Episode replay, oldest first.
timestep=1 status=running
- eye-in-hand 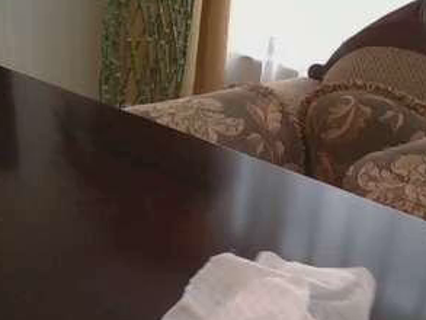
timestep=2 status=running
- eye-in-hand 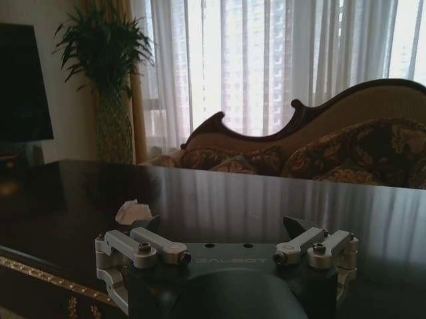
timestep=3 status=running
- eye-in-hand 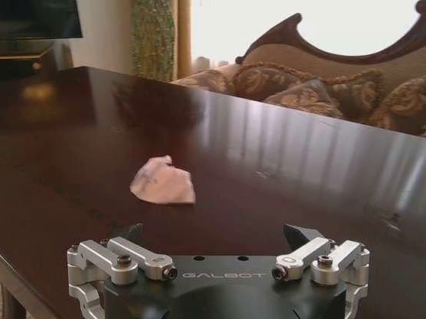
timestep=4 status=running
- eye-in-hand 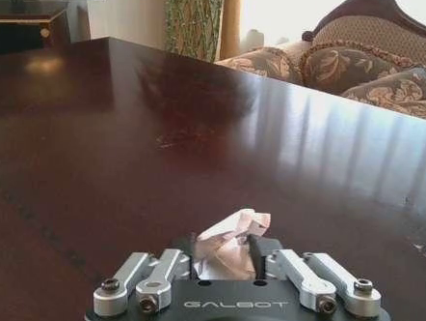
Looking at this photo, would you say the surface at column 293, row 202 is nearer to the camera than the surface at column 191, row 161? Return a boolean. true
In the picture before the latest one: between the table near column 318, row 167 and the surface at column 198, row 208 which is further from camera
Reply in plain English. It would be the table near column 318, row 167.
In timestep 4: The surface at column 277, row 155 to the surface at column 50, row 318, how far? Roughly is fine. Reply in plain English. About 0.2 m.
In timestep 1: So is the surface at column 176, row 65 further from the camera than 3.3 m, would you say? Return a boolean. false
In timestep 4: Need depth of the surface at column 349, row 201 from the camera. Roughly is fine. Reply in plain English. Roughly 0.3 m.
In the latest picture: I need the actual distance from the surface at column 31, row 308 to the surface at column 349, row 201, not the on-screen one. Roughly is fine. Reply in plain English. Roughly 0.2 m.
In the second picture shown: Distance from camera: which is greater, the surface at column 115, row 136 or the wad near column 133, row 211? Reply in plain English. My answer is the surface at column 115, row 136.
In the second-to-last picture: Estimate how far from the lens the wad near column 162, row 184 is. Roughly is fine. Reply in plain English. It's 0.3 m away.
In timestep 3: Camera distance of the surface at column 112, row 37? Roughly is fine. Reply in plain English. 2.6 m.
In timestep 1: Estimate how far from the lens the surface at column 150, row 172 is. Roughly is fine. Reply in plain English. That's 0.4 m.
